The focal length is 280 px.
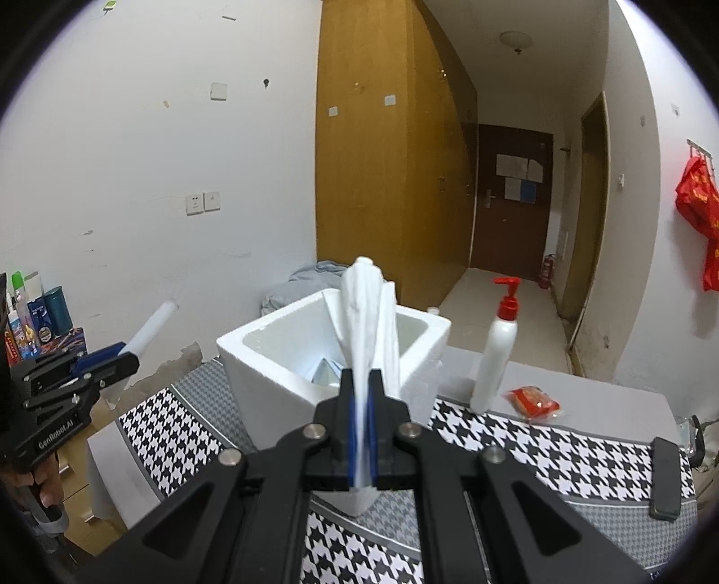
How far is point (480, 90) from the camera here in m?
2.59

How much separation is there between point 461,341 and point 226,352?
1968 millimetres

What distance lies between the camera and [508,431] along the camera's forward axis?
0.32 metres

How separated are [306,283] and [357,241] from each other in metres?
0.38

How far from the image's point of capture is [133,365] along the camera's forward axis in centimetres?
15.5

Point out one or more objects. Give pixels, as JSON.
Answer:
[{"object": "open white foam box", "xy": [279, 360]}]

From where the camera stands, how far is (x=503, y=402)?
376 mm

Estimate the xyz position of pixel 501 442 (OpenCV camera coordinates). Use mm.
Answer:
(192, 186, 305)

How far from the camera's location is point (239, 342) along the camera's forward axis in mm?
241

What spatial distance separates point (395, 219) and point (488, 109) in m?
2.97

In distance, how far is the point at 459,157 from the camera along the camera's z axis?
2.20 metres

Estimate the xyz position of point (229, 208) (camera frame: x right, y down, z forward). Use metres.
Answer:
(-0.601, -0.447, 1.108)

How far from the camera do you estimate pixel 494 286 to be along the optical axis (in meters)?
3.03

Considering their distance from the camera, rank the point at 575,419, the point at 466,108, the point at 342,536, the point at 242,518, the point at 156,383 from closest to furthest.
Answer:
the point at 242,518 → the point at 342,536 → the point at 575,419 → the point at 156,383 → the point at 466,108

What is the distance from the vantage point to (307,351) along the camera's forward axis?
13.18 inches

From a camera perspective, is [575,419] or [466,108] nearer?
[575,419]

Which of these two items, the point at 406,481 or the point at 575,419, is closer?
the point at 406,481

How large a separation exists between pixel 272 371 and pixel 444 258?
233.2cm
